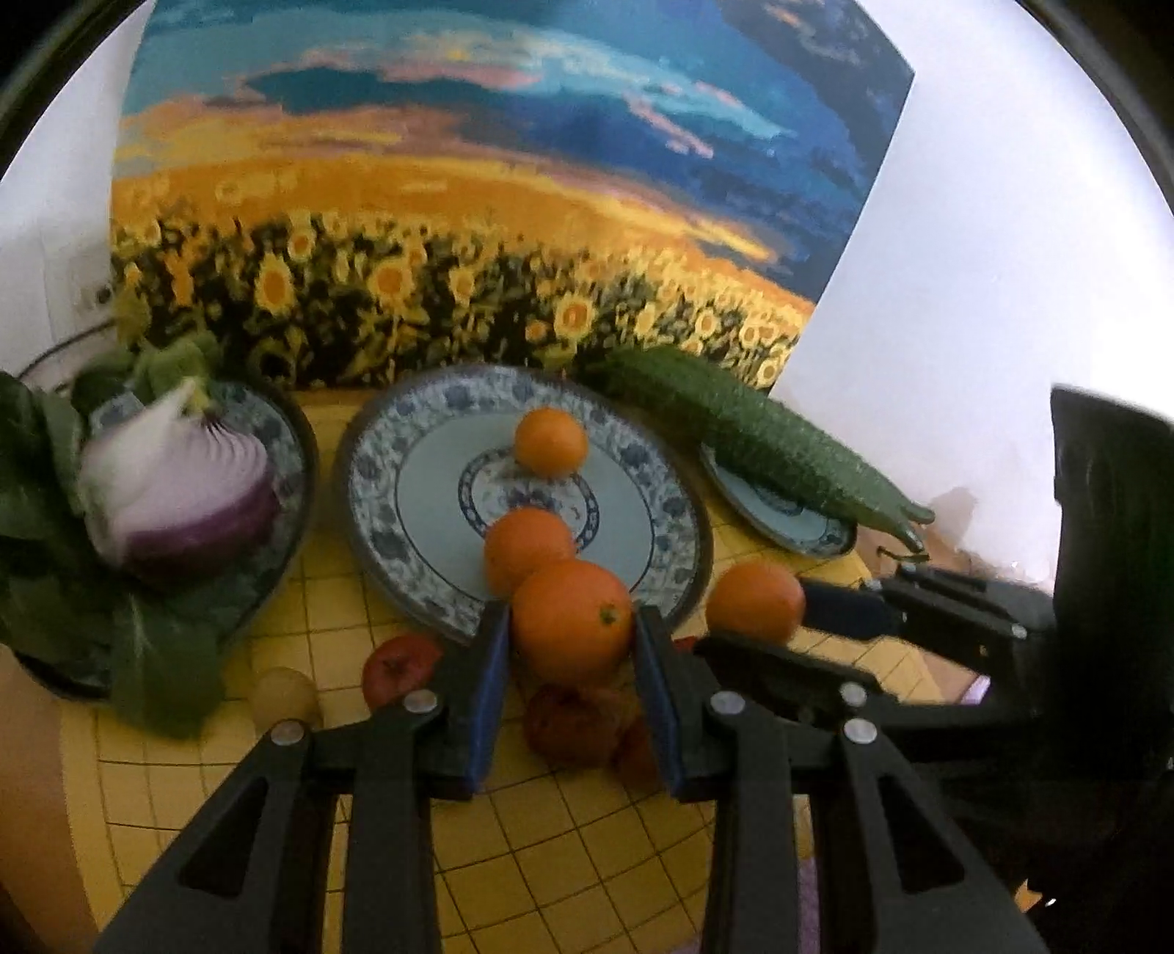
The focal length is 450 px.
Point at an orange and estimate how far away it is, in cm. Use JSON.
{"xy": [572, 607], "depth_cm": 10.8}
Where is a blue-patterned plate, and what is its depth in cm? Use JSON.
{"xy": [425, 472], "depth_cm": 19.9}
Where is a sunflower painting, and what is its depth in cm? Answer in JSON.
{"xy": [532, 183], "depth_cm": 18.9}
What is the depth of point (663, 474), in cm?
24.4
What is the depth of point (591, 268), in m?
0.238
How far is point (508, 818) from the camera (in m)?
0.119
